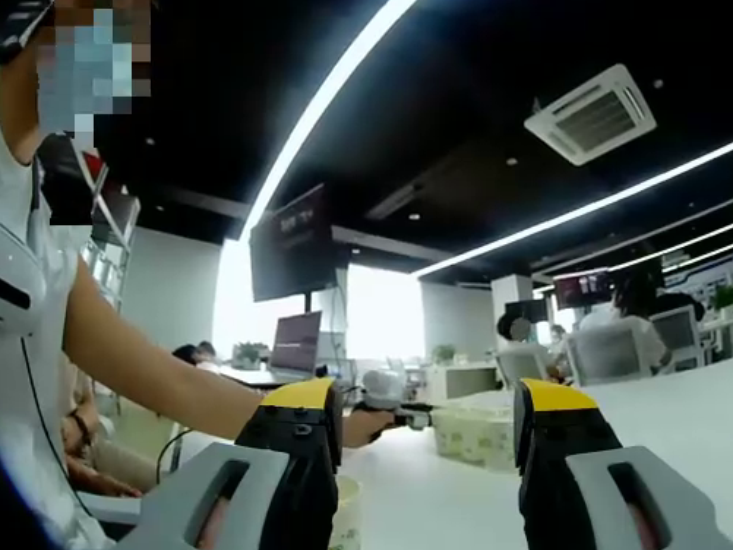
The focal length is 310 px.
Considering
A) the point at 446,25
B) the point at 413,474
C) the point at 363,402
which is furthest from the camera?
the point at 446,25

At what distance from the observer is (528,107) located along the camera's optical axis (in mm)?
2086

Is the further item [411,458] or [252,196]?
[252,196]

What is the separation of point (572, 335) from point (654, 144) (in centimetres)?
262.3

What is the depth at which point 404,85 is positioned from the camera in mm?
2108

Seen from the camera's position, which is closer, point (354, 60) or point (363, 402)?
point (363, 402)

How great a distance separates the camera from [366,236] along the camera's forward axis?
478.4 centimetres

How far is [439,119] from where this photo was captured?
96.11 inches

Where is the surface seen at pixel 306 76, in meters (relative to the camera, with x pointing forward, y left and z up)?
(2.080, 0.547, 1.538)

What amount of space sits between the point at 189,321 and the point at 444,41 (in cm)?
473.3

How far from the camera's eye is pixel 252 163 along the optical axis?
316.3 cm

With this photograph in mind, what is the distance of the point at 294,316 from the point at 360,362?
4.324m

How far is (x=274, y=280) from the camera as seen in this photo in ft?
4.065

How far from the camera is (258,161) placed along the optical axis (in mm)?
3151

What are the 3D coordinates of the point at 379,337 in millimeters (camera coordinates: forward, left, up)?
(5655, -221, -1145)

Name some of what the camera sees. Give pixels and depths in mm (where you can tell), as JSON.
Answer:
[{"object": "patterned box", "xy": [473, 436], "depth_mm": 429}, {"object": "printed paper cup", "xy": [343, 517]}]

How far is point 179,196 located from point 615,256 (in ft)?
25.531

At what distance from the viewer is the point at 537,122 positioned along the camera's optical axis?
1854 mm
